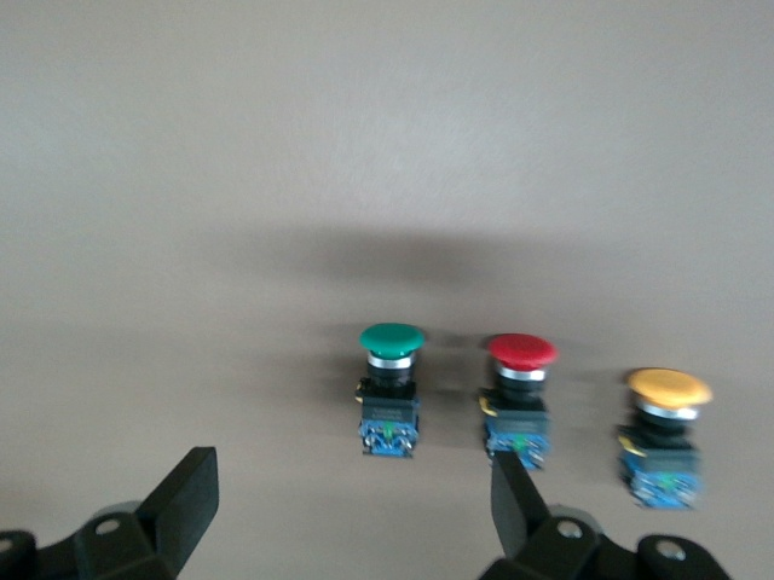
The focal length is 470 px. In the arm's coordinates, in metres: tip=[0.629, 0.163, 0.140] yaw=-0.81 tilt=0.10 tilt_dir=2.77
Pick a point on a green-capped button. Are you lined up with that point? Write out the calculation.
Green-capped button: pixel (391, 341)
Spot straight below the gripper: (387, 362)
Gap right in the picture ≈ 0.002 m
Gap up in the picture ≈ 0.012 m
Picture right, in the arm's axes = (cos(yaw), sin(yaw)) = (cos(-0.81), sin(-0.81)) = (0.689, -0.724)
Picture up, in the arm's axes = (-sin(yaw), cos(yaw)) = (0.724, 0.689)
Move = gap right × picture right + gap up × picture up = 0.002 × (0.689, -0.724) + 0.012 × (0.724, 0.689) = (0.010, 0.007) m
Goal = tip + move = (0.629, 0.163) + (0.010, 0.007) = (0.639, 0.170) m
Length of the move = √(0.010² + 0.007²) = 0.012 m
Lined up (within 0.02 m)? 0.012 < 0.02, so yes
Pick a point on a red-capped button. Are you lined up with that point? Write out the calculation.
Red-capped button: pixel (517, 351)
Spot straight below the gripper: (387, 362)
Gap right in the picture ≈ 0.076 m
Gap up in the picture ≈ 0.005 m
Picture right, in the arm's axes = (cos(yaw), sin(yaw)) = (cos(-0.81), sin(-0.81)) = (0.689, -0.724)
Picture up, in the arm's axes = (-sin(yaw), cos(yaw)) = (0.724, 0.689)
Move = gap right × picture right + gap up × picture up = 0.076 × (0.689, -0.724) + 0.005 × (0.724, 0.689) = (0.056, -0.052) m
Goal = tip + move = (0.629, 0.163) + (0.056, -0.052) = (0.685, 0.111) m
Length of the move = √(0.056² + (-0.052)²) = 0.076 m
Lined up (within 0.02 m)? 0.076 ≥ 0.02, so no
